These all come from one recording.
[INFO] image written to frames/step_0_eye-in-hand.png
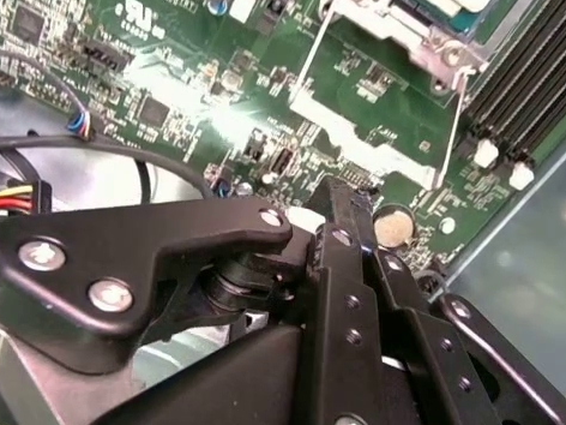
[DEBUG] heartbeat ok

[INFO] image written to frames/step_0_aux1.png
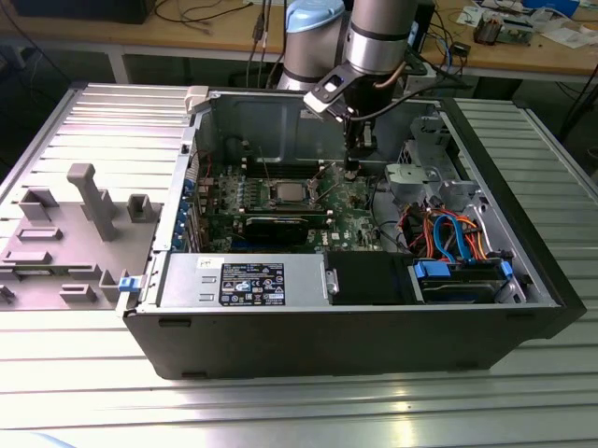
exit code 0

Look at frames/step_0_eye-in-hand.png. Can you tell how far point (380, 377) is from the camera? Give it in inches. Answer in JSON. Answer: {"result_in": 3.0}
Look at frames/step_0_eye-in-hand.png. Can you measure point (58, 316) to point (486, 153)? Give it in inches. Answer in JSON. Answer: {"result_in": 7.1}
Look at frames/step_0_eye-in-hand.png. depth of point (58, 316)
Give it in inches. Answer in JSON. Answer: {"result_in": 2.5}
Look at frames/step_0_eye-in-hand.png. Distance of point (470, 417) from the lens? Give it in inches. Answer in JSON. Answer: {"result_in": 2.9}
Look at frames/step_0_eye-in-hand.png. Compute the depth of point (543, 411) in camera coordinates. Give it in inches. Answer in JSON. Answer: {"result_in": 3.6}
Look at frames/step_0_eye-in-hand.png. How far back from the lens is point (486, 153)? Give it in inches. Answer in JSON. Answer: {"result_in": 7.7}
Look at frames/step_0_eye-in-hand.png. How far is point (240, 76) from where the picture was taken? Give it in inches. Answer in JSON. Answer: {"result_in": 8.0}
